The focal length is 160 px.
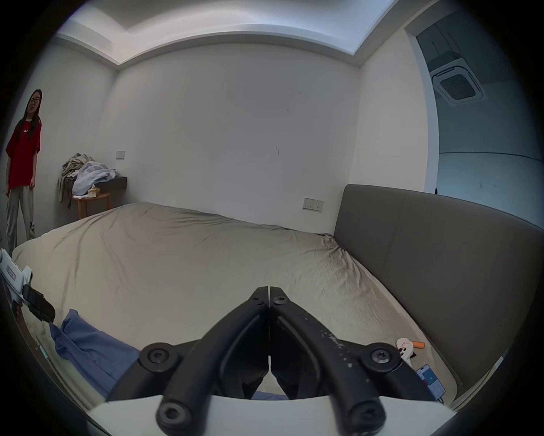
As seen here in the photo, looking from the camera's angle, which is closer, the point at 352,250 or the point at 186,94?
the point at 352,250

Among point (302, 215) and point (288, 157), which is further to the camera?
point (302, 215)

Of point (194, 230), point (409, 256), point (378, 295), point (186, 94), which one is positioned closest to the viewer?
point (409, 256)

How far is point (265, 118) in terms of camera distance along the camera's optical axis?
3.910 ft

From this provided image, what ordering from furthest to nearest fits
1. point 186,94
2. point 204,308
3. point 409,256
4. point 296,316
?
point 186,94 → point 409,256 → point 204,308 → point 296,316

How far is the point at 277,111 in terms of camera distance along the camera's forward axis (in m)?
1.18

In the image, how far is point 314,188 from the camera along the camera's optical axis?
1.33 m

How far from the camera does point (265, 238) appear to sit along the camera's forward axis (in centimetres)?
107.8

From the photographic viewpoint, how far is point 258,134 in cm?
122.4

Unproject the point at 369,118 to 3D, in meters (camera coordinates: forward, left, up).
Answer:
(0.995, -0.800, 0.819)

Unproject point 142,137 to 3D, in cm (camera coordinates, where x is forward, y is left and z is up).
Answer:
(117.7, 135.2, 84.7)

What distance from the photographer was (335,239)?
4.335 ft

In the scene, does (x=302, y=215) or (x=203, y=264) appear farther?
(x=302, y=215)

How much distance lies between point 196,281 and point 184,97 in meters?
1.61

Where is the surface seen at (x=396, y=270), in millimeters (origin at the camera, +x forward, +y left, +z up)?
(566, -567, -235)

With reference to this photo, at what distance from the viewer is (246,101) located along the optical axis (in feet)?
3.78

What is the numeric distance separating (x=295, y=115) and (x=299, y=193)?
0.69m

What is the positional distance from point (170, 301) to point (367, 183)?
129.5 cm

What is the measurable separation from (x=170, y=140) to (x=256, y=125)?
83.2 cm

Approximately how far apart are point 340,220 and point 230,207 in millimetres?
946

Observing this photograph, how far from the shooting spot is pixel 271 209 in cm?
136.6

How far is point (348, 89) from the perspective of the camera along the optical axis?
43.54 inches

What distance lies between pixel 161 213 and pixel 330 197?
56.51 inches
